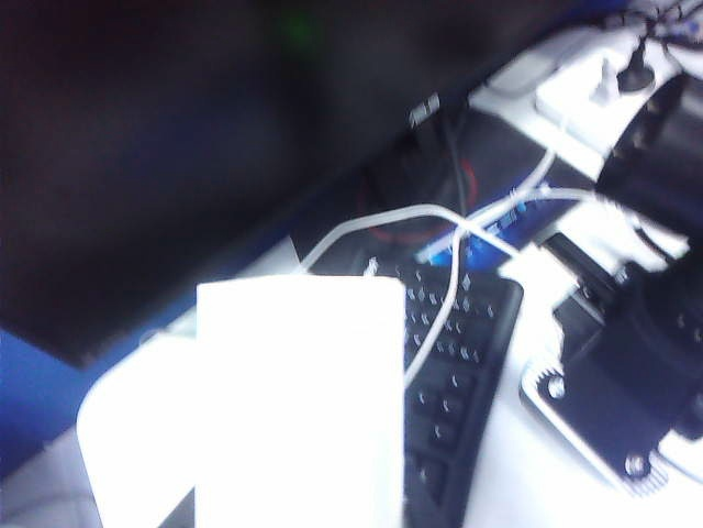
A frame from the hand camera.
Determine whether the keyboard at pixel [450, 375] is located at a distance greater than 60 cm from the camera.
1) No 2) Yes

1

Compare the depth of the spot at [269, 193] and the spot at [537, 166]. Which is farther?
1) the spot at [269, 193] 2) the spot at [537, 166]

2

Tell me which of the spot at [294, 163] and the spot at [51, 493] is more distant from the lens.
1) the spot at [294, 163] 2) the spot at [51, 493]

2

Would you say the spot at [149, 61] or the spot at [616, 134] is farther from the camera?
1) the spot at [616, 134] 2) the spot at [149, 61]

1

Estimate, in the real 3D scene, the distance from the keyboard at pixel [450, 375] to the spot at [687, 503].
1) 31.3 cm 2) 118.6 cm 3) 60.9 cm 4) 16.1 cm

4

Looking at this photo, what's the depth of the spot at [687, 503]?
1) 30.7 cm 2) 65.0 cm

1

